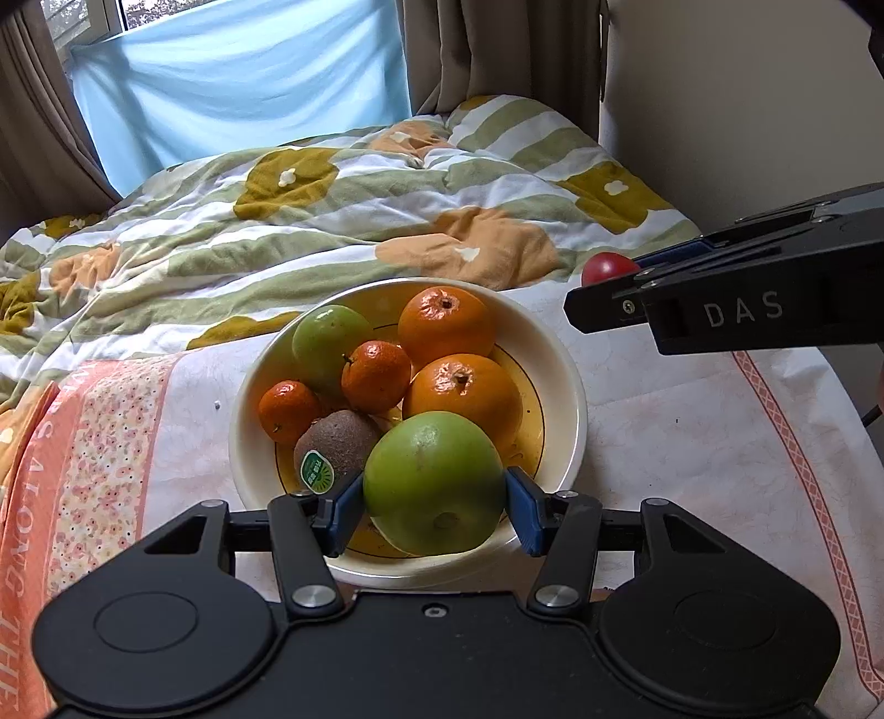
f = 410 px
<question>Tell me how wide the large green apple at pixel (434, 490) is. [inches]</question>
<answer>1.8 inches</answer>
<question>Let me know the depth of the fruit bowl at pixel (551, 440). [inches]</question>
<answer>8.7 inches</answer>
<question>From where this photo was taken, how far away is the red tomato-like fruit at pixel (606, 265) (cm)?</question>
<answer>15.1 centimeters</answer>
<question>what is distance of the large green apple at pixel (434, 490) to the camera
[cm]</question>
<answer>12.2 centimeters</answer>
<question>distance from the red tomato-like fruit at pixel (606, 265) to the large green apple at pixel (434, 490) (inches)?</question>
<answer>4.3 inches</answer>
